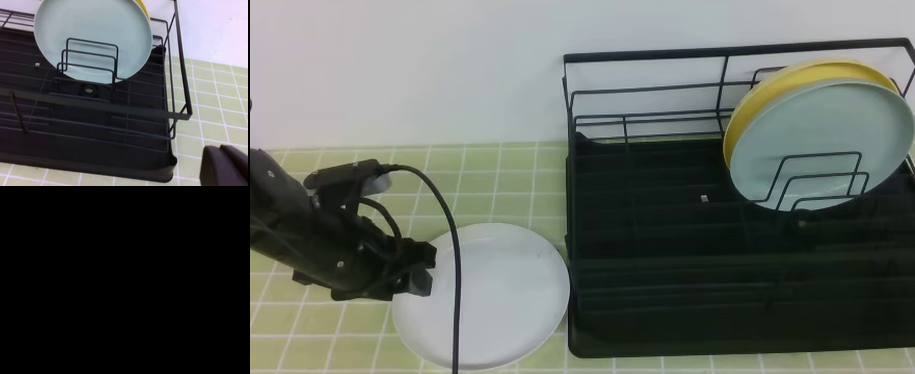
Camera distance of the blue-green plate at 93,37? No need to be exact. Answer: ~42cm.
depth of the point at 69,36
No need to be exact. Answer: ~42cm.
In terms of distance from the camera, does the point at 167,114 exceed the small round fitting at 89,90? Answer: Nope.
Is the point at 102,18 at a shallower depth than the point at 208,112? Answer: Yep.
